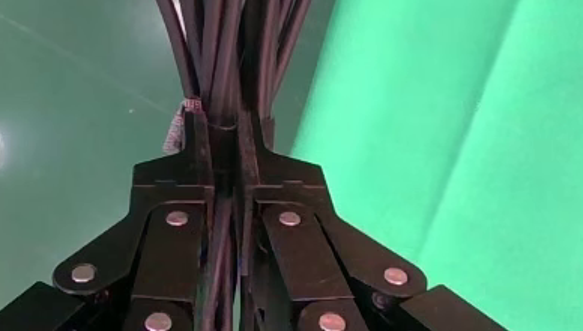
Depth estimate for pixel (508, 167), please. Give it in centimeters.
45.0 centimeters
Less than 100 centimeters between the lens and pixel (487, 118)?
Yes
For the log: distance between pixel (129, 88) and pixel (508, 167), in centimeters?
34.0 centimeters
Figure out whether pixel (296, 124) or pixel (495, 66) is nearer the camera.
Pixel (495, 66)
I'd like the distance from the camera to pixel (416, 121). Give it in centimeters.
46.9 centimeters
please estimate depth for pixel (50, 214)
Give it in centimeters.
73.9 centimeters
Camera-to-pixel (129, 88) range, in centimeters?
60.8 centimeters
